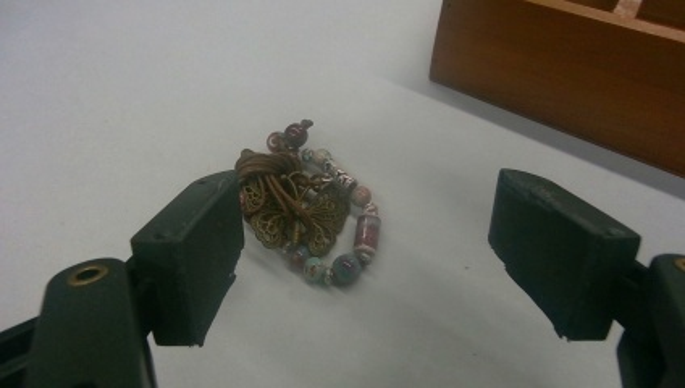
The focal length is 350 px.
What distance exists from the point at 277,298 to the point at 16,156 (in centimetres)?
14.7

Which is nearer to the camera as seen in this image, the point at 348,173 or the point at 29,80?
the point at 348,173

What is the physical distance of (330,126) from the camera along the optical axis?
168 millimetres

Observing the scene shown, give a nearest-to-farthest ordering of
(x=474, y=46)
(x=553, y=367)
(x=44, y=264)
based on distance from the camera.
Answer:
1. (x=553, y=367)
2. (x=44, y=264)
3. (x=474, y=46)

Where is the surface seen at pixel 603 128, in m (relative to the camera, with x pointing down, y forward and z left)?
(-0.028, 0.150, -0.113)

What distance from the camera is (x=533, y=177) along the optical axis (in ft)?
0.295

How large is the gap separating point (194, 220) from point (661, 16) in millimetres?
278

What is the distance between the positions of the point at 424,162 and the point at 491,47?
2.30 inches

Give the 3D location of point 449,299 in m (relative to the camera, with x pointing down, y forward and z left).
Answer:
(0.037, 0.121, -0.037)

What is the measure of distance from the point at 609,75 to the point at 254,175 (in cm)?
14.0

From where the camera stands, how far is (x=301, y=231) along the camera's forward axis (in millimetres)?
125

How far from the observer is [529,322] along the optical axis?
0.382 feet

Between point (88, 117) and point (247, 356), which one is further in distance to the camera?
point (88, 117)

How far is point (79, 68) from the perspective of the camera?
0.201 m

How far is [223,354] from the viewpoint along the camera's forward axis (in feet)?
0.371

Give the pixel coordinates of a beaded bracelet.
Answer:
[312, 212]

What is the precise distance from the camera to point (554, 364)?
0.109m

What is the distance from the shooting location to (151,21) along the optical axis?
22.6cm
